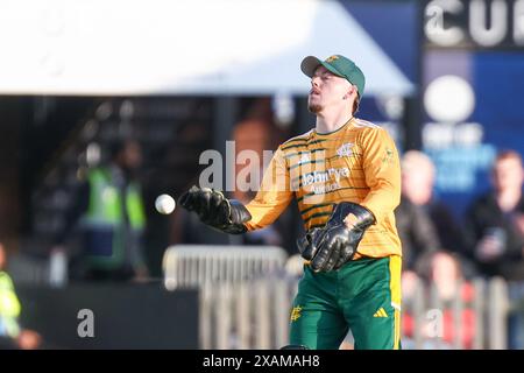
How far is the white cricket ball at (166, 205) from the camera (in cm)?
828.1
